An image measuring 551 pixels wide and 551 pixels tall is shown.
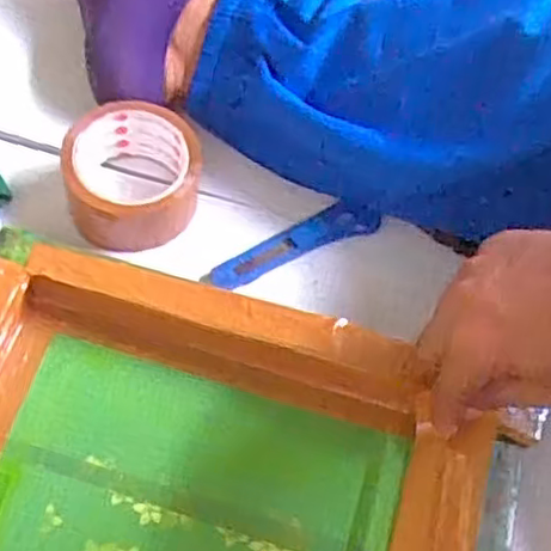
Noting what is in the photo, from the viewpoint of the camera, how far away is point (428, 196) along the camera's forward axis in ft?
1.833

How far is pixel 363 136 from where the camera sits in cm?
54.6

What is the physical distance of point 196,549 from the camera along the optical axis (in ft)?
1.495

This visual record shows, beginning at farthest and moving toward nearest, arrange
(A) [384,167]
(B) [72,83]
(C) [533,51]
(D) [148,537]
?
(B) [72,83] → (A) [384,167] → (C) [533,51] → (D) [148,537]

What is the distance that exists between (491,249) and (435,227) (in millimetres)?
143

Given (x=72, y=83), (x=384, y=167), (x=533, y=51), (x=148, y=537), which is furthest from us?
(x=72, y=83)

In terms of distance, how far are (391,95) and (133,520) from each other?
317 millimetres

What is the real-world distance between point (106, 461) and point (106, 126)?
24.2 cm

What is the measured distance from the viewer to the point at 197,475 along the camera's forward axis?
475mm

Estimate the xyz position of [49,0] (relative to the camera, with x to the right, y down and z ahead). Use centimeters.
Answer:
(-18.7, -22.6, 64.9)

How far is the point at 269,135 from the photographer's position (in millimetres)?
579

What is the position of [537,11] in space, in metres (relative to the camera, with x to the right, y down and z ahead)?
(0.154, -0.156, 0.507)

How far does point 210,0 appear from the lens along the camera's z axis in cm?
58.7

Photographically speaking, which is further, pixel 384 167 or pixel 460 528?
pixel 384 167

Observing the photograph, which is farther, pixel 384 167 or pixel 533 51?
pixel 384 167

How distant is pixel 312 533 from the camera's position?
46.8 centimetres

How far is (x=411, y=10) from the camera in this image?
53.1 centimetres

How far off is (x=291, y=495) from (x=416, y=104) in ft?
0.858

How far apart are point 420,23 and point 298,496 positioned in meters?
0.306

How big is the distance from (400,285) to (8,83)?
0.340 m

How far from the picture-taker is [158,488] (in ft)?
1.541

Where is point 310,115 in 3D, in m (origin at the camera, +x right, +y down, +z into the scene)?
(0.022, -0.108, 0.551)
